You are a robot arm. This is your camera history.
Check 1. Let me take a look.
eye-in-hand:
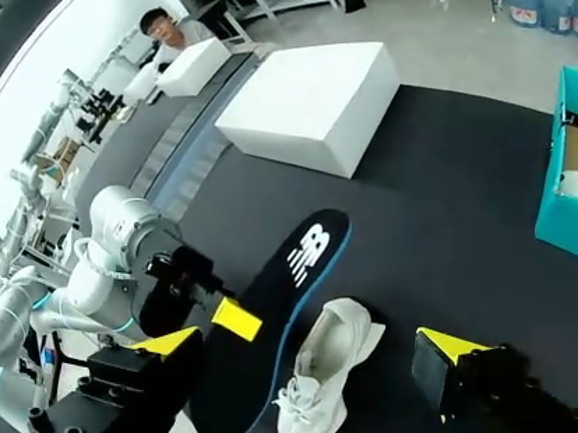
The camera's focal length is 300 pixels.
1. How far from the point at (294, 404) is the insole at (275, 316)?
It comes to 25.0 cm.
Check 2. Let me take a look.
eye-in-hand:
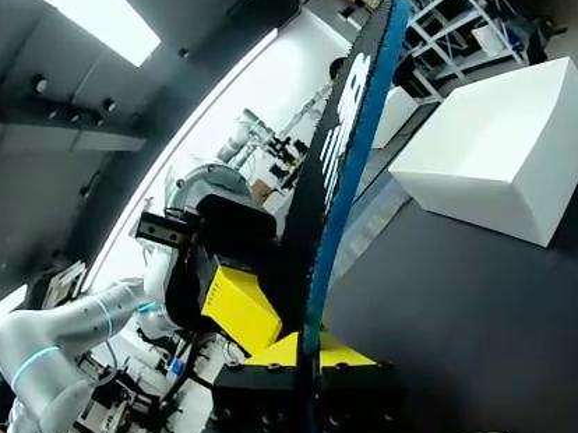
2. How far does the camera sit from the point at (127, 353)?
Roughly 479.1 cm.
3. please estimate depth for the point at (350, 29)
Somewhere near 410.6 cm.
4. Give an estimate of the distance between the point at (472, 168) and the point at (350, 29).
I get 488.0 cm.
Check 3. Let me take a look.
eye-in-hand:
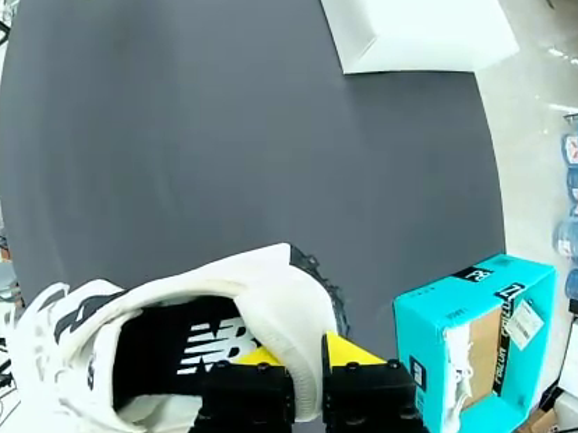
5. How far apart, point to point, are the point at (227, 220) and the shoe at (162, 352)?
approx 31.4 cm
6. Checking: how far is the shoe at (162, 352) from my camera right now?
11.8 cm.
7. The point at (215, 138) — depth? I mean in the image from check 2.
About 451.2 cm.
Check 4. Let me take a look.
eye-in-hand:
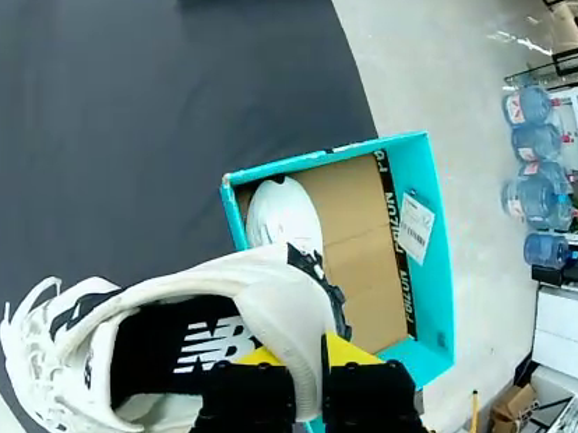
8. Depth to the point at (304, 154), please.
48.9 cm, roughly.
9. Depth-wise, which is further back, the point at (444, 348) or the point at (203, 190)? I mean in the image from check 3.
My answer is the point at (203, 190).
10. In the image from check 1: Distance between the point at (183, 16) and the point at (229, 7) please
Looks like 75.6 cm.
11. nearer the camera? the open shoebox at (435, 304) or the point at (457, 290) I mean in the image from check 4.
The open shoebox at (435, 304), by the look of it.
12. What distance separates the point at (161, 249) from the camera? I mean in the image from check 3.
The point at (161, 249) sits about 41.2 cm away.
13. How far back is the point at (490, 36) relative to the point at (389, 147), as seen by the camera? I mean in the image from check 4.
It's 126.3 cm deeper.
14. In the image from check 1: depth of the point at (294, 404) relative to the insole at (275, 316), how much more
14.6 cm farther.
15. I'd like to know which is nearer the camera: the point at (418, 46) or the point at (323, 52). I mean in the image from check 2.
Looks like the point at (418, 46).
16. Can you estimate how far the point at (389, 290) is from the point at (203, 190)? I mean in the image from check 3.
Approximately 34.4 cm.
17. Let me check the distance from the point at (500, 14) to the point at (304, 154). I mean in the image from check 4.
310.1 cm or so.
